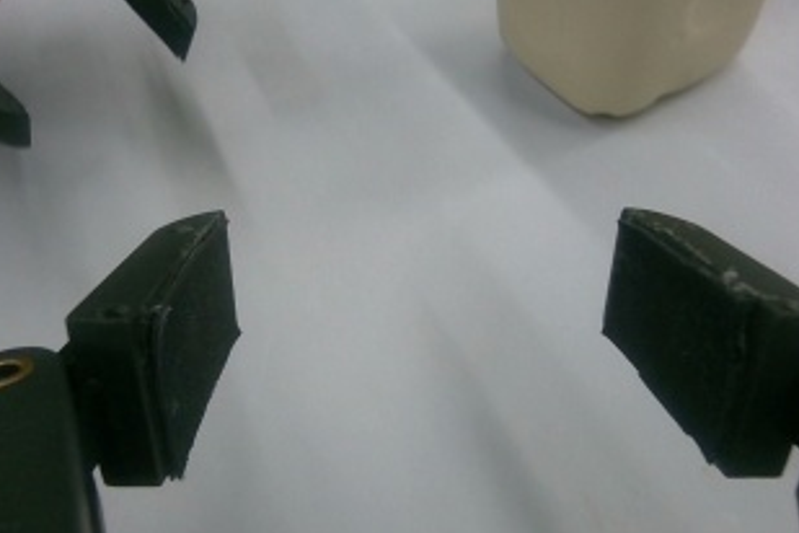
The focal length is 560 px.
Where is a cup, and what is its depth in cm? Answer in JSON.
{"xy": [624, 24], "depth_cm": 18.4}
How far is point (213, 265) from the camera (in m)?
0.092
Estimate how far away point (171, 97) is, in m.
0.285
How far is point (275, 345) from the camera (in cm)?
19.6
